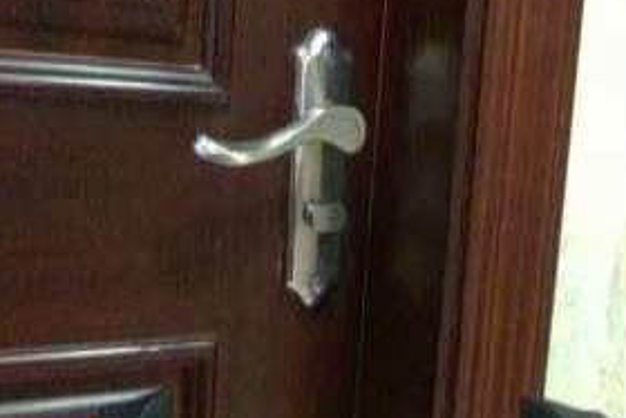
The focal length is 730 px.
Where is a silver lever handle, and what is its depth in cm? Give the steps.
Position in the image: (338, 128)
Edges: (193, 147), (366, 126)
Size in pixels = √((366 - 193)² + (147 - 126)²) = 174 px
Real size ≈ 11.8 cm
Distance from the camera = focal length · real size / size in pixels = 730 · 11.8 / 174 = 49.5 cm
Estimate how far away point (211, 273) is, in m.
0.512
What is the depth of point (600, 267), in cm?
52.8
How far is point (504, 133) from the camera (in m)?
0.459
